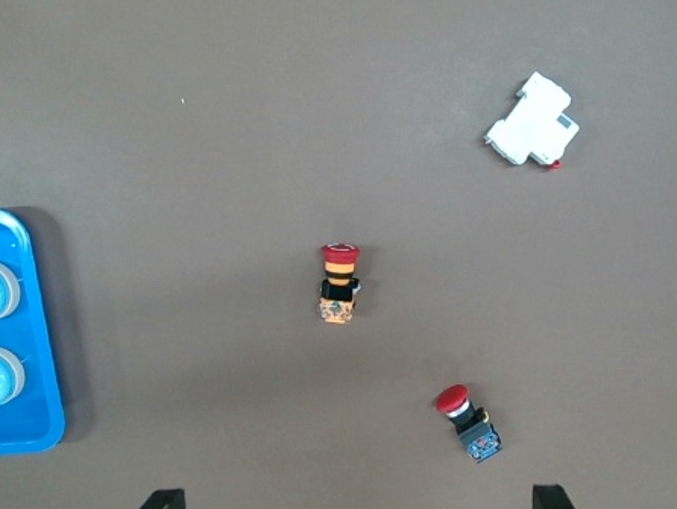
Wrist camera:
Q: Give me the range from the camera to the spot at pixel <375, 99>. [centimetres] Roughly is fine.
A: 59 cm
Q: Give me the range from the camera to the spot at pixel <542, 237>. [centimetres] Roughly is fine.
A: 58 cm
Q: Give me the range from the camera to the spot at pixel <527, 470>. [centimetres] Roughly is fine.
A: 62 cm
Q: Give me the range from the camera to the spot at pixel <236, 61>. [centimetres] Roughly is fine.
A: 60 cm
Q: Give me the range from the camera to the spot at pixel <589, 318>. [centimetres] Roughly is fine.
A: 59 cm
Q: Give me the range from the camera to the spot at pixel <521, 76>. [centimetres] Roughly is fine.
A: 57 cm
